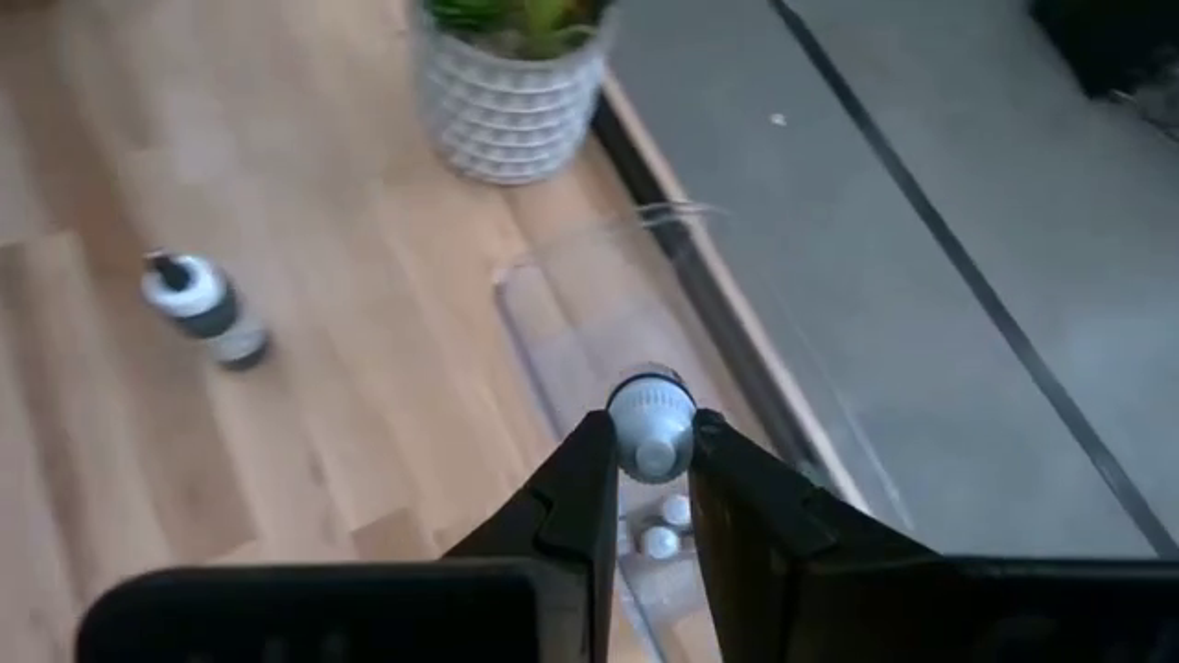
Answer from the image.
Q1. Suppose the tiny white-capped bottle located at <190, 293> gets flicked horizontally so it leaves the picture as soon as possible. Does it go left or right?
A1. left

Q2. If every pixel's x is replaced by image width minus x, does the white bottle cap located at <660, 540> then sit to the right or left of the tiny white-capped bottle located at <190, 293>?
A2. left

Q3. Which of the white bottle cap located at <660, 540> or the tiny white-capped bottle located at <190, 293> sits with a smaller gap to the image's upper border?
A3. the tiny white-capped bottle

